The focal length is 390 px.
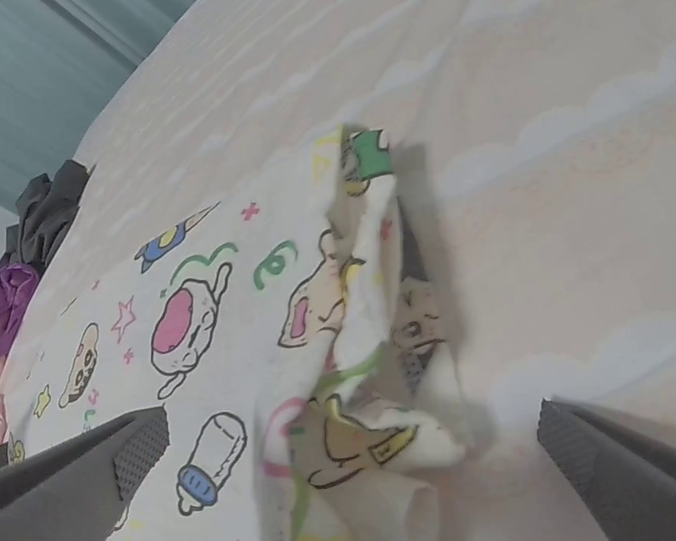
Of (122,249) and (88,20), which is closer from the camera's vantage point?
(122,249)

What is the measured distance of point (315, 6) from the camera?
0.305 m

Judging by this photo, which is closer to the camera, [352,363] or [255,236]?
[352,363]

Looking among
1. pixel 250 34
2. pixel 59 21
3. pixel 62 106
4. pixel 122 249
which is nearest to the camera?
pixel 122 249

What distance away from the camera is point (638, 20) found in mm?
103

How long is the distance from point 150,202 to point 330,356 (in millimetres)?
310

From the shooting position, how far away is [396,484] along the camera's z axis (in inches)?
3.73

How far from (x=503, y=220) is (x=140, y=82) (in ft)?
3.545

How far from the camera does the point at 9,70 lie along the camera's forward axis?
1.356 metres

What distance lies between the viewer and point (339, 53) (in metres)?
0.233

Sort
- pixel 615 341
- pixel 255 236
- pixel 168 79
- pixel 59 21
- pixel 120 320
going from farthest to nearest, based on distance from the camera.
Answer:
1. pixel 59 21
2. pixel 168 79
3. pixel 120 320
4. pixel 255 236
5. pixel 615 341

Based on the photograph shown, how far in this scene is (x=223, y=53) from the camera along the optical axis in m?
0.435

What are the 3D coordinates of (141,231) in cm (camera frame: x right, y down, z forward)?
(-17.4, -3.1, 32.8)

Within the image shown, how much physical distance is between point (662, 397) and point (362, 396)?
72 mm

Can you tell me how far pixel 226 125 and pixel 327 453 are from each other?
274mm

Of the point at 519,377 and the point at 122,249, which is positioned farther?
the point at 122,249

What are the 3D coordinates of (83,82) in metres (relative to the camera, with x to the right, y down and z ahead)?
(-1.173, -0.826, 1.482)

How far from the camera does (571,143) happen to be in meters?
0.109

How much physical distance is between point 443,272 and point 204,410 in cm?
9.2

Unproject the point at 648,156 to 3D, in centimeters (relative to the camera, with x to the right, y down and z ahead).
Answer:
(8.9, -3.0, 9.1)

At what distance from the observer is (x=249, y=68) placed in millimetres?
334

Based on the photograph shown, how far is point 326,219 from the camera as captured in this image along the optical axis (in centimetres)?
12.6

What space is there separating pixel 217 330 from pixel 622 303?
0.419 feet
